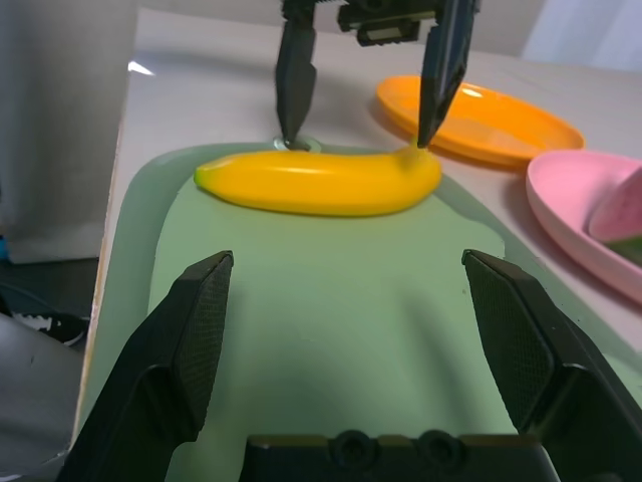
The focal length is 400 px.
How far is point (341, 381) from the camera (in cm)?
13.9
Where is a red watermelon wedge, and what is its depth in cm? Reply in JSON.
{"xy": [609, 226], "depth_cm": 22.0}
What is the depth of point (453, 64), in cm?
18.6
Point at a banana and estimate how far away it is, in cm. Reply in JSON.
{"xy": [284, 181], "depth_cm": 20.8}
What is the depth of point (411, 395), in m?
0.139
